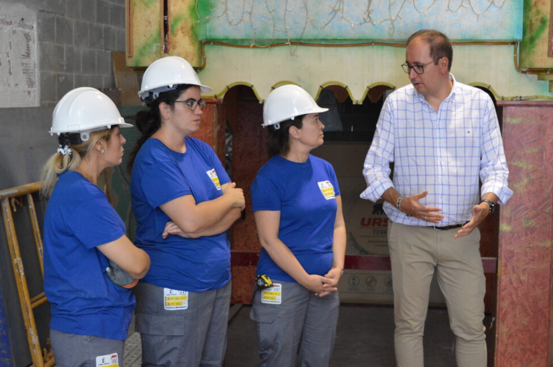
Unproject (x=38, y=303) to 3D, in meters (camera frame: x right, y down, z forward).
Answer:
(-1.50, 0.76, 4.08)

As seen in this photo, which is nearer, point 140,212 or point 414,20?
point 140,212

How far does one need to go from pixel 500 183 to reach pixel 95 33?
12.7ft

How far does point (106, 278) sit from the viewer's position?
7.89 ft

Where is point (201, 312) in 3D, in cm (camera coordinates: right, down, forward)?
(-32, 55, 274)

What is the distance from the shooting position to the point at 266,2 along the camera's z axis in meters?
3.61

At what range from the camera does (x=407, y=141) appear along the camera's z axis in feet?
10.9

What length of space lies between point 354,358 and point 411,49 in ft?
7.60

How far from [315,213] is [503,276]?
1.37 m

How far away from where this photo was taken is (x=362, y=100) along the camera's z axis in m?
3.64

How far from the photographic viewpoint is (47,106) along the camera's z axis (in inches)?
188

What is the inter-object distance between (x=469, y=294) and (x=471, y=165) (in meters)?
0.65

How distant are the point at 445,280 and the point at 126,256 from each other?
68.0 inches

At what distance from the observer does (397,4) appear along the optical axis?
11.6 ft

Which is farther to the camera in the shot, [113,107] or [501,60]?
[501,60]

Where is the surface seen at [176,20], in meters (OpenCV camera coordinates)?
(-0.56, -0.90, 3.58)

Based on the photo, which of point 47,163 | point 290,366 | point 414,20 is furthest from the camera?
point 414,20

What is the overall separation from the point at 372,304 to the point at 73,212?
3705 mm

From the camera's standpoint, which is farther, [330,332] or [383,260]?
[383,260]

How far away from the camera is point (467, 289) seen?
3.26m

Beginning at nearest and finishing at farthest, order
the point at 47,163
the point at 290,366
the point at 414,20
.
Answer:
the point at 47,163 → the point at 290,366 → the point at 414,20

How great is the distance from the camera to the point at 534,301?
3.64 m

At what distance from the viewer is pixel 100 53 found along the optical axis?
5.75m
